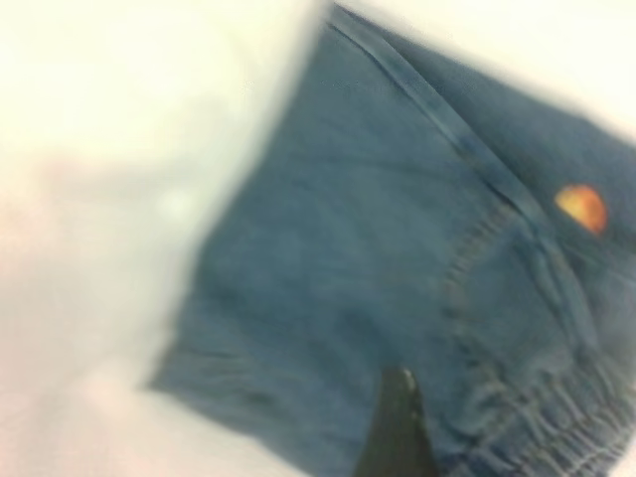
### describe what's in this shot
A blurry close-up of dark blue, denim-like fabric with seams and a gathered part at the lower right, a small orange patch near the right edge, and a pale washed-out surface around it.

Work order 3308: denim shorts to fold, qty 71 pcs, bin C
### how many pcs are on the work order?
71 pcs

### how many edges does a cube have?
12 edges

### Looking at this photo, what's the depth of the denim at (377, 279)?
Roughly 36.9 centimeters.

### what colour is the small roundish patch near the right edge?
It's orange, with some yellow and red in it.

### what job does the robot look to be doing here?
It looks like handling or folding a blue denim-like garment on a pale surface.

